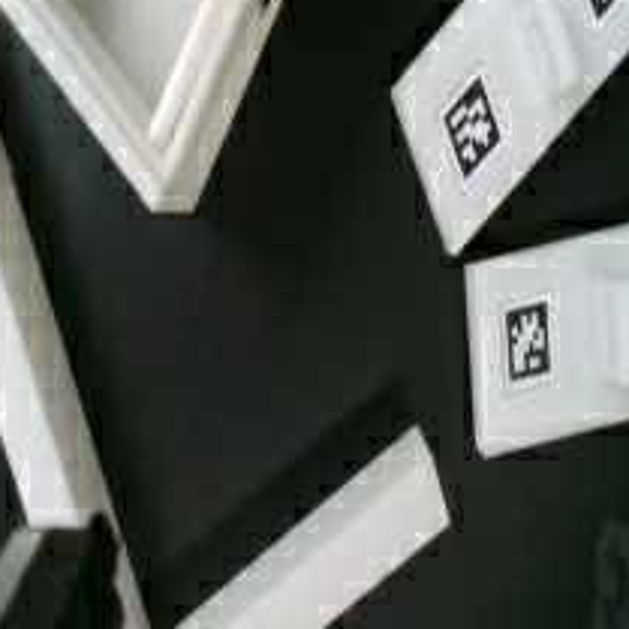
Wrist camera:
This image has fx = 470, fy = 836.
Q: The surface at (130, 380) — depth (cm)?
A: 24 centimetres from the camera.
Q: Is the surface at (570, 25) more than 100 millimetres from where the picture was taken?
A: yes
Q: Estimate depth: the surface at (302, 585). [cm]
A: Roughly 22 centimetres from the viewpoint.
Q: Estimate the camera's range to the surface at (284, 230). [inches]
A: I'd say 9 inches.
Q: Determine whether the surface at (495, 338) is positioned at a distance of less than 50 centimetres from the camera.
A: yes
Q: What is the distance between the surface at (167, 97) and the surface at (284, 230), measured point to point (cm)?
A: About 7 centimetres, straight-line.
